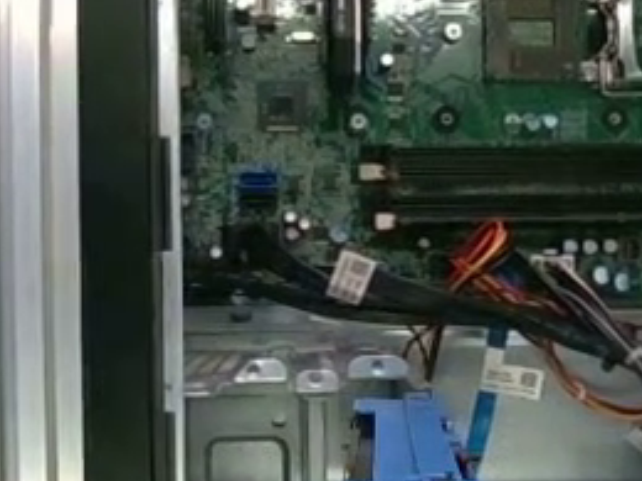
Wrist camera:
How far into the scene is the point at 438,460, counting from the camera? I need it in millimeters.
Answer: roughly 169 millimeters
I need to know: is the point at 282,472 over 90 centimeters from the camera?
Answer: no
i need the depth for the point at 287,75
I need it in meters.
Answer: roughly 0.428 meters
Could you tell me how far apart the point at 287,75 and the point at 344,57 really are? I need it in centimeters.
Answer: roughly 7.1 centimeters
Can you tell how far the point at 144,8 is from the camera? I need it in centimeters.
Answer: roughly 27.0 centimeters
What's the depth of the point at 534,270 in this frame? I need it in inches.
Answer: roughly 15.1 inches
